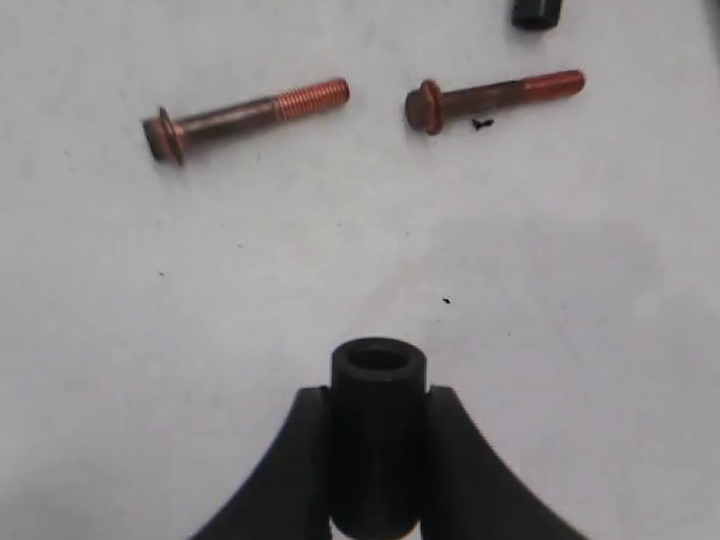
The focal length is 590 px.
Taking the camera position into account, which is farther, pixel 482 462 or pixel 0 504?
pixel 0 504

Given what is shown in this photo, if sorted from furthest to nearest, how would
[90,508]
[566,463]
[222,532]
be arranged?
[566,463] → [90,508] → [222,532]

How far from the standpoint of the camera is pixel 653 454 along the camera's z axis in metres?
0.292

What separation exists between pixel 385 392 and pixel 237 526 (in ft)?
0.113

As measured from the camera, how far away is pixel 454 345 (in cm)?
26.3

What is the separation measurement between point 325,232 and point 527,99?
9.9cm

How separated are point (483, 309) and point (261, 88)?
0.436 ft

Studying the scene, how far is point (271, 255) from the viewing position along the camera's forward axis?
0.239 meters

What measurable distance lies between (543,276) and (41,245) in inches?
8.10

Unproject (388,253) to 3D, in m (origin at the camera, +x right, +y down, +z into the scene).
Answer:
(0.012, -0.007, 0.249)

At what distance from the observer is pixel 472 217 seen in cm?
25.3

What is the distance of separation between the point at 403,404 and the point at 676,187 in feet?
0.737

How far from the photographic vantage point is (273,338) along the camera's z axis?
0.246 metres

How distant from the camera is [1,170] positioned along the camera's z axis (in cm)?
21.4

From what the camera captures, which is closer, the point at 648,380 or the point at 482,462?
the point at 482,462

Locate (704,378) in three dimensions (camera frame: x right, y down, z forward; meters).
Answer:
(0.170, 0.053, 0.291)

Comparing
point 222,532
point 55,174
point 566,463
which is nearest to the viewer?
point 222,532

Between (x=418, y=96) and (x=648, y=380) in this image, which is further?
(x=648, y=380)

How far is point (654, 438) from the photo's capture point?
11.46 inches

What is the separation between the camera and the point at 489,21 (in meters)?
0.236

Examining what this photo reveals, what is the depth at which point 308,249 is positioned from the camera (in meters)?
0.242

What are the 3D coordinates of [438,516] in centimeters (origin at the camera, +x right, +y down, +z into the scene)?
(1.1, 3.5, 8.5)
